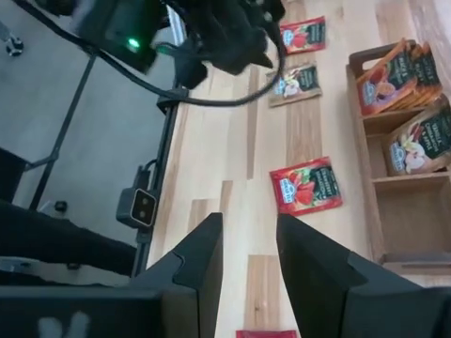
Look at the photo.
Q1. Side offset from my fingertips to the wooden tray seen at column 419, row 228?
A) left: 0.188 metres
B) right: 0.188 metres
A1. B

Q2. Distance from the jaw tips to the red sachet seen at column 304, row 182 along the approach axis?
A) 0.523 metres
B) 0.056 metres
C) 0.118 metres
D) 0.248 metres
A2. D

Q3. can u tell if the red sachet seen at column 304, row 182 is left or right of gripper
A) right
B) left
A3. A

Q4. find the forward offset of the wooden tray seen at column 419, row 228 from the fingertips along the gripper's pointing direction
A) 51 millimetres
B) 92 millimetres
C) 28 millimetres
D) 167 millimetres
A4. D

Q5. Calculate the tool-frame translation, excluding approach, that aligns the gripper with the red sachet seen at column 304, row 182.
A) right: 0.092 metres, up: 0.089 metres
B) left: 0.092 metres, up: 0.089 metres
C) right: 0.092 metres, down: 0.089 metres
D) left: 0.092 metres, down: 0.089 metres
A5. C

